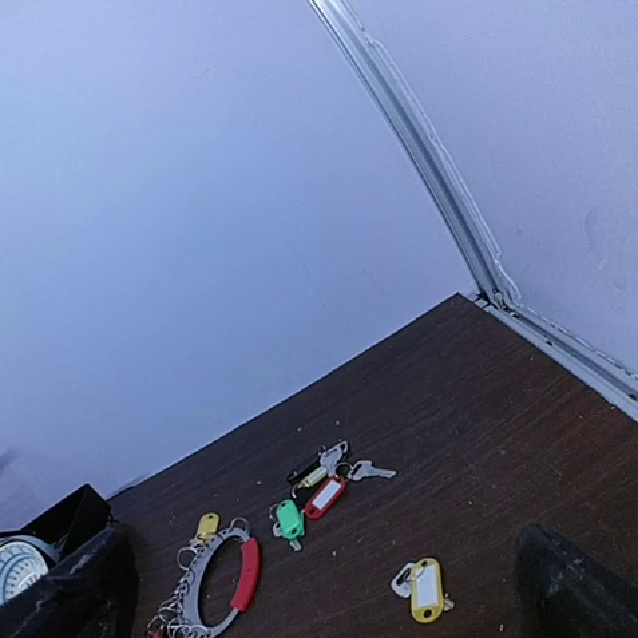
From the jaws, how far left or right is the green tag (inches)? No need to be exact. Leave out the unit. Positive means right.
-1

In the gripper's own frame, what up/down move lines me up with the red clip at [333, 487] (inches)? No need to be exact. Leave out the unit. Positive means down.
9

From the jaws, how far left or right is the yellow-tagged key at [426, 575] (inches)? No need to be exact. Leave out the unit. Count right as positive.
3

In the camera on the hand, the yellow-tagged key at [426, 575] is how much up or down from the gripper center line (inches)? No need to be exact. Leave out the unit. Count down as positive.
7

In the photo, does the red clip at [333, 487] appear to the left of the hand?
nope

